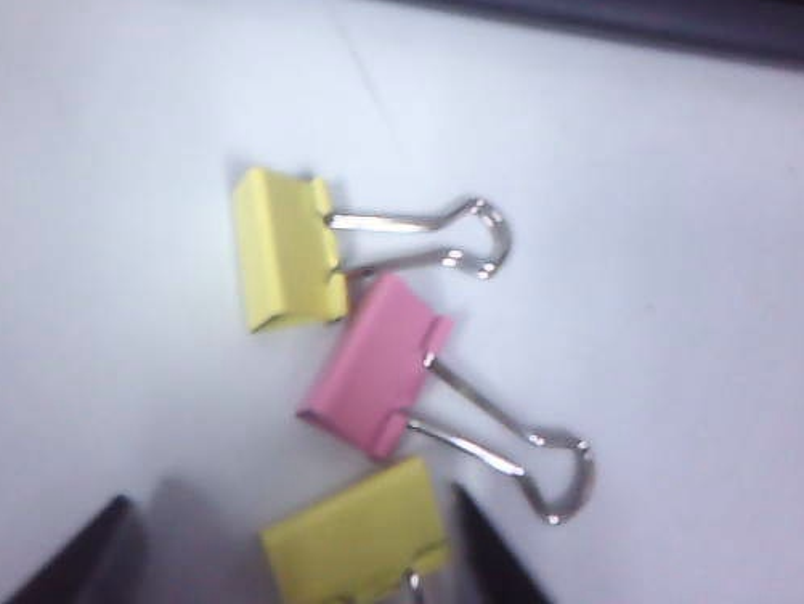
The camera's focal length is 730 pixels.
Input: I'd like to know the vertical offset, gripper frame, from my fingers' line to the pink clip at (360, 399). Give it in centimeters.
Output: up 0.4
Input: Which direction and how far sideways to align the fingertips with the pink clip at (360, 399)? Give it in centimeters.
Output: right 0.9
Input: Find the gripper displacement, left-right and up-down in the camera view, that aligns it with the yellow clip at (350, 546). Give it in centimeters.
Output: right 0.8, then down 0.9
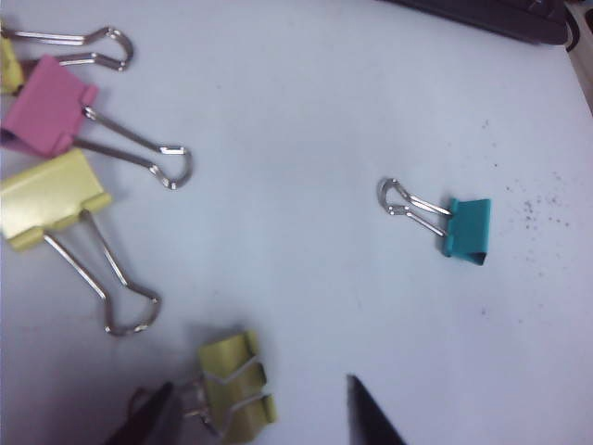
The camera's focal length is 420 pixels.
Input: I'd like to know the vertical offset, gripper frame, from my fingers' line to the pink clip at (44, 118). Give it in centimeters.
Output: up 5.1
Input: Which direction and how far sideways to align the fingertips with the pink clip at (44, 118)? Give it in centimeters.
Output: left 5.7
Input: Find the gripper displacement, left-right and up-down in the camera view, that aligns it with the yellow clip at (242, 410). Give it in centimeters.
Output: left 0.7, then down 1.4
